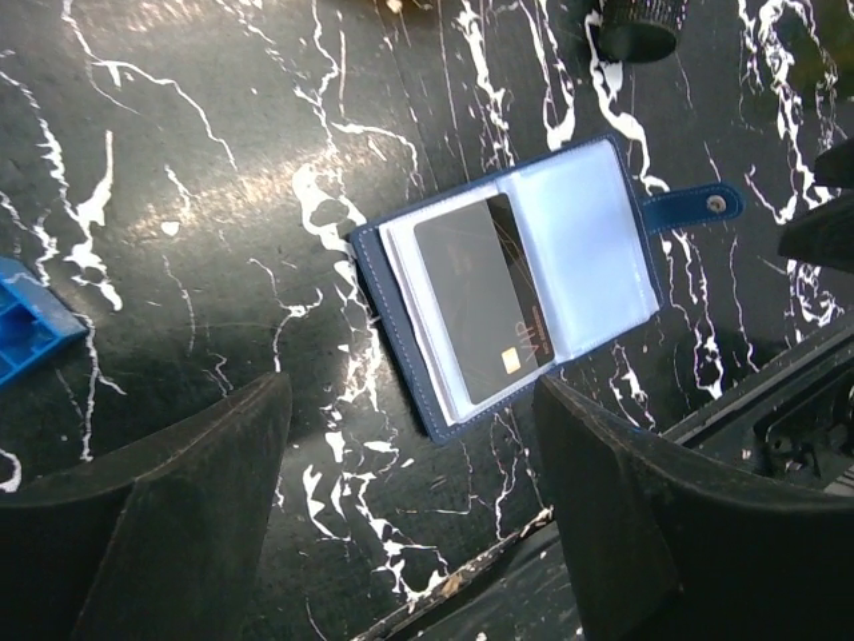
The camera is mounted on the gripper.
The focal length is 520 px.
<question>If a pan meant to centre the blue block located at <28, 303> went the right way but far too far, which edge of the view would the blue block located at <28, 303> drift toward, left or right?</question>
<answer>right</answer>
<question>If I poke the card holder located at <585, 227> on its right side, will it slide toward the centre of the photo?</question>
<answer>yes</answer>
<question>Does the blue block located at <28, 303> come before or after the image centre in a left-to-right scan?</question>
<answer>before</answer>
